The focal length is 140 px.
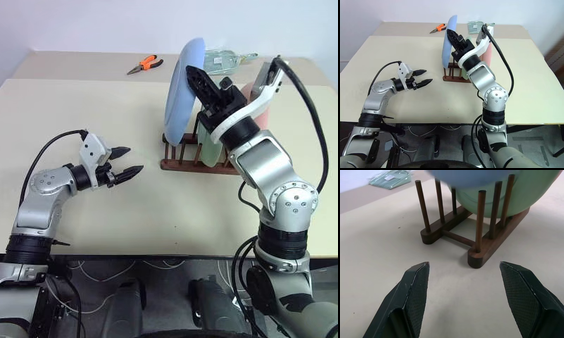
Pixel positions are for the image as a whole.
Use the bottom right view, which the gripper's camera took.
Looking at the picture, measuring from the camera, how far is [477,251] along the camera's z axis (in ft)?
0.587

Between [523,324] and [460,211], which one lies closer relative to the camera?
[523,324]

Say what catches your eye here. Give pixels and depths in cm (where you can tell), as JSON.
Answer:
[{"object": "green plate", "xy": [536, 189]}, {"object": "wooden dish rack", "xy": [445, 231], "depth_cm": 23.2}]

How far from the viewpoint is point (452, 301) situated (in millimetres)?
151

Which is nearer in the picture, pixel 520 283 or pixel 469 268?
pixel 520 283

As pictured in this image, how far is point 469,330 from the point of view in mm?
124

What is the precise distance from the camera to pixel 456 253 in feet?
0.710

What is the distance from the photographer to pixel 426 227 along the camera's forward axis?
0.218 m

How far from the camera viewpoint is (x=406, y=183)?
503mm

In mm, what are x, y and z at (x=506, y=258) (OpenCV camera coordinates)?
(79, 7, 202)

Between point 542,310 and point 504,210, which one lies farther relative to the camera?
point 504,210

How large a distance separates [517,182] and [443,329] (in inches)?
7.56

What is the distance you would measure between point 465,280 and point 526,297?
0.110m

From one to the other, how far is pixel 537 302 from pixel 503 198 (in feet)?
0.571

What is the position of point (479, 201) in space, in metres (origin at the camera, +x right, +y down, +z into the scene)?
(0.028, -0.055, 0.142)

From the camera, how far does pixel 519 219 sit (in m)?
0.254

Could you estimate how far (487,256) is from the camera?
190mm
